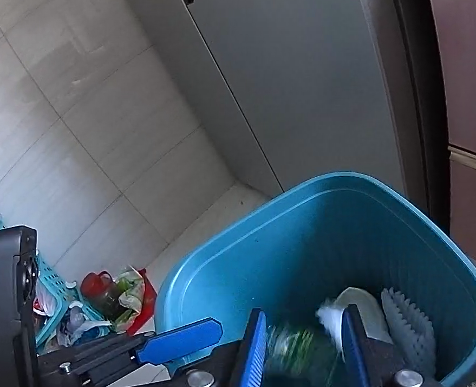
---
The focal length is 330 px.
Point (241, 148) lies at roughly 1.13 meters from the camera.
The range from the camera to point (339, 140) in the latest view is 0.65 meters.
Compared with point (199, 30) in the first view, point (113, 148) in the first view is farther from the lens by 0.42 meters.
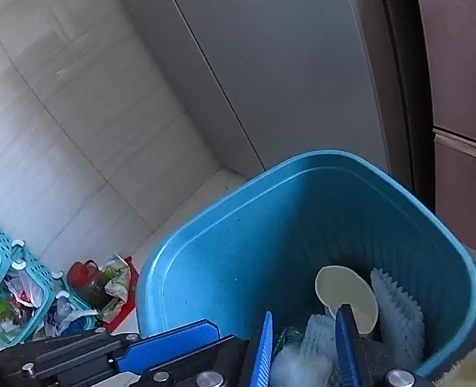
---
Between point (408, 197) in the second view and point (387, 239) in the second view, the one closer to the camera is point (408, 197) in the second view.
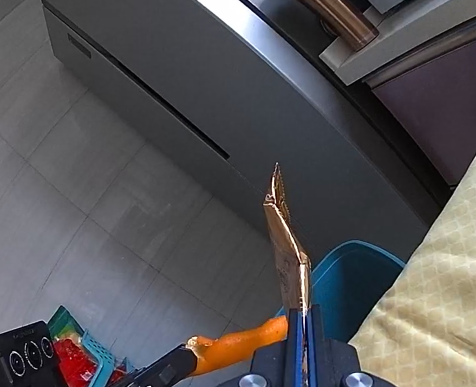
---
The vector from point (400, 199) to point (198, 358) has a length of 0.59 meters.
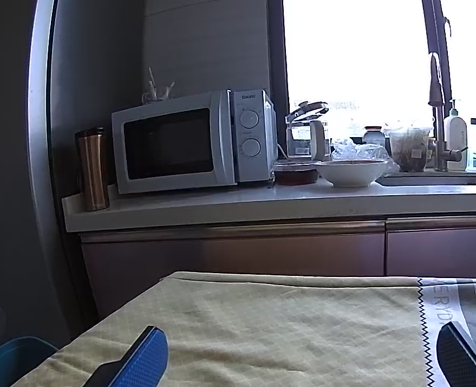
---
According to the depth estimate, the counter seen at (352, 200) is 0.63 meters from the camera.
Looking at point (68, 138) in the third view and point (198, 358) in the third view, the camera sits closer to point (198, 358) in the third view.
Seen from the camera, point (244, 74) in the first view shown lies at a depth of 0.77 meters.
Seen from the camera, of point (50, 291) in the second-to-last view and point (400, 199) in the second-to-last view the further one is point (50, 291) in the second-to-last view.
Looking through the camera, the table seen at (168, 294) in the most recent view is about 0.45 meters away.
